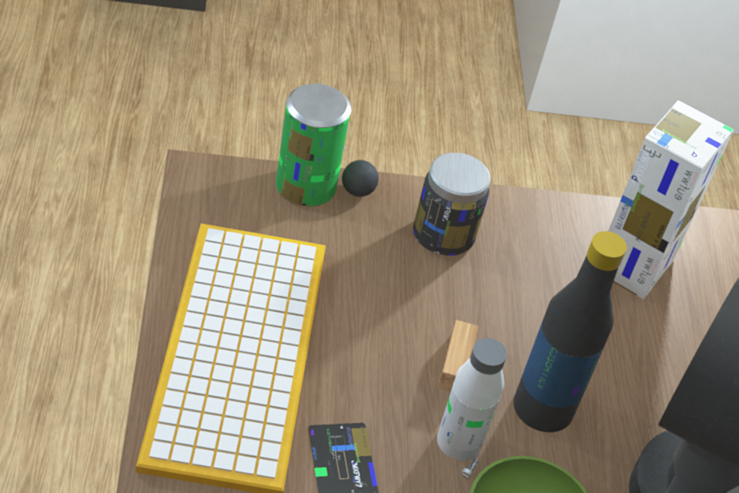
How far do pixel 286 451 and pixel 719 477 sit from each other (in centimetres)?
51.1

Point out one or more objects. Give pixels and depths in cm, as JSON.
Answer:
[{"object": "bottle", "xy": [570, 340], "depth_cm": 118.4}, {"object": "ball", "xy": [360, 178], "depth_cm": 143.2}]

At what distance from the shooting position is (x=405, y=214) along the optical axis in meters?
1.453

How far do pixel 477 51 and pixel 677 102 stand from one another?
1377 millimetres

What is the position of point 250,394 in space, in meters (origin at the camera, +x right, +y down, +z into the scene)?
(-0.110, 0.137, 1.242)

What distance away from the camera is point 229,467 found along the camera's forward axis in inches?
46.52

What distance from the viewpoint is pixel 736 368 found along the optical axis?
74.3 cm

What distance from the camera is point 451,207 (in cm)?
136.2

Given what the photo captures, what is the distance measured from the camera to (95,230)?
2.217 m

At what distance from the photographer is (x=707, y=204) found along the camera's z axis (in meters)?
2.484

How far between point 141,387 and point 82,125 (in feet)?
4.010

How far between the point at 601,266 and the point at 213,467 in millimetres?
380

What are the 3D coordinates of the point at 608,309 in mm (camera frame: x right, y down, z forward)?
(209, 55, 1176)

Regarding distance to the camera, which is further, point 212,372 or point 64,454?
point 64,454

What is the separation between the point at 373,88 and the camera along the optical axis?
2.570m

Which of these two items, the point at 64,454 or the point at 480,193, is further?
the point at 64,454

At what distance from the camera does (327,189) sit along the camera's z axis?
1426mm
